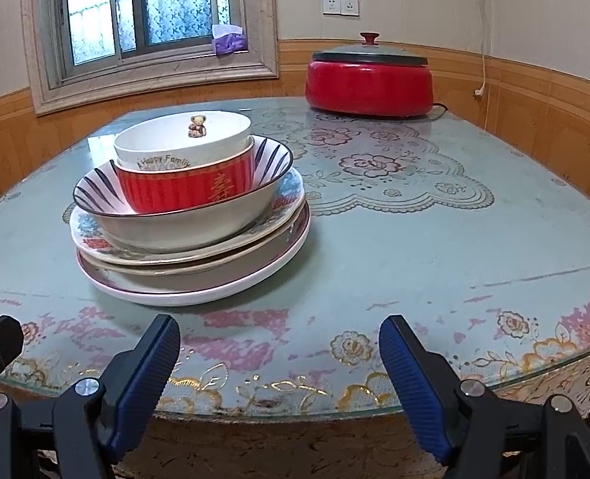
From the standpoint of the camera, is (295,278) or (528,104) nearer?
(295,278)

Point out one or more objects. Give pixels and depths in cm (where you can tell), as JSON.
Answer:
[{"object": "red lidded pot", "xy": [369, 85], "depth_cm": 67.1}, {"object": "white bear bowl", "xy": [182, 143]}, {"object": "red bowl", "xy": [187, 187], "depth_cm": 21.9}, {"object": "large striped bowl", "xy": [176, 223], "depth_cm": 20.2}, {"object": "wide white plate", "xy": [198, 291], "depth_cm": 20.6}]

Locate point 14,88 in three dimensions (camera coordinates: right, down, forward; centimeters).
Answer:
(-166.3, -88.8, 133.3)

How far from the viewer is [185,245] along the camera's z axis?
0.726 feet

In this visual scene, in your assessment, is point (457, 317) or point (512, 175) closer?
point (457, 317)

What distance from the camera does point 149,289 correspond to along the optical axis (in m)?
0.21

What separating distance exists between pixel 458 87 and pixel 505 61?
311 millimetres

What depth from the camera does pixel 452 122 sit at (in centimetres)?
71.7

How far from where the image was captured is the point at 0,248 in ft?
1.00

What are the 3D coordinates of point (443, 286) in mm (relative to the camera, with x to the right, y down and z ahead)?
(114, 37, 241)

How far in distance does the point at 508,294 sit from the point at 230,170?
232 mm

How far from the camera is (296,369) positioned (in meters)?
0.19

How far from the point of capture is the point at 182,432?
17.1cm

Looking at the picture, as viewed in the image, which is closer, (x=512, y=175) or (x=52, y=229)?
(x=52, y=229)

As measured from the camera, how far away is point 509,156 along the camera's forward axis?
50.6cm

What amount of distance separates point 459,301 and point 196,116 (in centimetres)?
27.8

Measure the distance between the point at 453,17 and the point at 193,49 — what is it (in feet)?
4.43

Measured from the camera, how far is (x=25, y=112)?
56.10 inches
